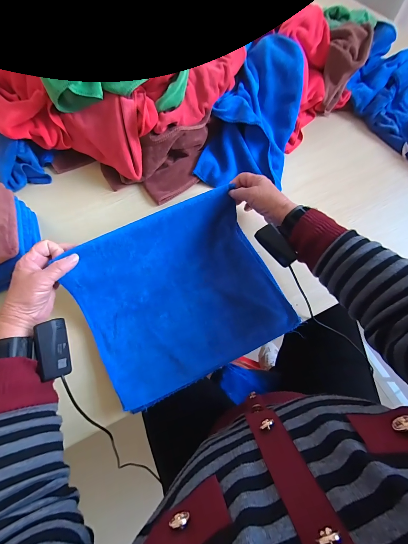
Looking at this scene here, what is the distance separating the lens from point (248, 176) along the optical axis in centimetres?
42.9

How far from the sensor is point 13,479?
22.7 centimetres

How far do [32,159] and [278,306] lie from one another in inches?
25.17

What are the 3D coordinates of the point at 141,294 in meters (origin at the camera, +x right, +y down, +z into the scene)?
(-0.112, 0.041, 0.430)

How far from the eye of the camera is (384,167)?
0.546 m

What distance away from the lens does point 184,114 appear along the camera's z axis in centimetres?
49.1

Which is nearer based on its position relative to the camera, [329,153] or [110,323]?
[110,323]

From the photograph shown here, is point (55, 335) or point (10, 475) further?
point (55, 335)

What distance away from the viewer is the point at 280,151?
1.802ft

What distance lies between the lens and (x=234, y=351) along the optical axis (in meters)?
0.381

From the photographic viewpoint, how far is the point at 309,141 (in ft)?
1.897

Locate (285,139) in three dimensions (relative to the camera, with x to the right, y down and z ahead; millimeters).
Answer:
(188, -308, 553)

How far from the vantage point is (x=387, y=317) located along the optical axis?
26.7 centimetres

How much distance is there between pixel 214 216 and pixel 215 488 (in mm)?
373

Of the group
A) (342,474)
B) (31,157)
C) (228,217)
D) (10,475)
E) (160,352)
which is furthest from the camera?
(31,157)

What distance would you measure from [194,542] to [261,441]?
0.289 feet

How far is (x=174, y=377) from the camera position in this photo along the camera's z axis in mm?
370

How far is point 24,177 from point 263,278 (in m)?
0.593

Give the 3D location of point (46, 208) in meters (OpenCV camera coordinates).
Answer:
(-0.359, -0.144, 0.543)

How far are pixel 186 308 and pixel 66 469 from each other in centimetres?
25.1

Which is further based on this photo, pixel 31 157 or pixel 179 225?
pixel 31 157

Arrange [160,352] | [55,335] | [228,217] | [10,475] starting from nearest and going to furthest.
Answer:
[10,475] < [55,335] < [160,352] < [228,217]

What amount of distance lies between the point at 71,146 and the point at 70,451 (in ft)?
2.010
